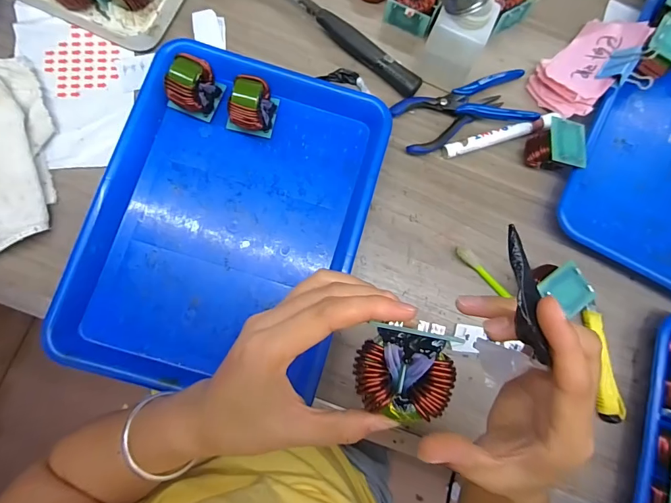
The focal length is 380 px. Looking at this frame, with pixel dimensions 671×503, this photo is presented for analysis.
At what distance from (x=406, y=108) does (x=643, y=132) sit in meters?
0.28

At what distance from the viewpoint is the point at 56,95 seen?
397mm

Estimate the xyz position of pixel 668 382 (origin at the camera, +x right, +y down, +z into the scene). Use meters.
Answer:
(0.321, 0.126, 0.359)

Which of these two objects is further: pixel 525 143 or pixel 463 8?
pixel 525 143

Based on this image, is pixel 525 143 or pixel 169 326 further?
pixel 525 143

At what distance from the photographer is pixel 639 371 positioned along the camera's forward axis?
0.39 m

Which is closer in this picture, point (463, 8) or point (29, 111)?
point (463, 8)

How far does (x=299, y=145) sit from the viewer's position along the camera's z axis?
400mm

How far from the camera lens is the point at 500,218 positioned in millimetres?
403

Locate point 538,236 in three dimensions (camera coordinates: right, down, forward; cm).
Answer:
(21.8, -1.7, 40.2)

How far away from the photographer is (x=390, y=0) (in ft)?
1.33

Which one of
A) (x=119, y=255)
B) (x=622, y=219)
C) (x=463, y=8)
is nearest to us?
(x=463, y=8)

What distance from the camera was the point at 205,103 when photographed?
0.39 m

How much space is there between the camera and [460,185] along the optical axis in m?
0.41

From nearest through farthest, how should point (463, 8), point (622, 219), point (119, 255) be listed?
point (463, 8) → point (119, 255) → point (622, 219)

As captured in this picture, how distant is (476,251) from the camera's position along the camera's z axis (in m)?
0.40

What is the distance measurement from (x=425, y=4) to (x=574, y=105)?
0.636 feet

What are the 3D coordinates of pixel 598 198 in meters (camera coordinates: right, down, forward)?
(0.289, -0.058, 0.411)

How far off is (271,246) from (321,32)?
247 millimetres

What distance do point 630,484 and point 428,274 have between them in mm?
278

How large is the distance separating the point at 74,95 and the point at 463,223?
435mm

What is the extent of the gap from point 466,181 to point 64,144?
42.2 centimetres

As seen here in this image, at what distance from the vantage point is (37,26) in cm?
40.9
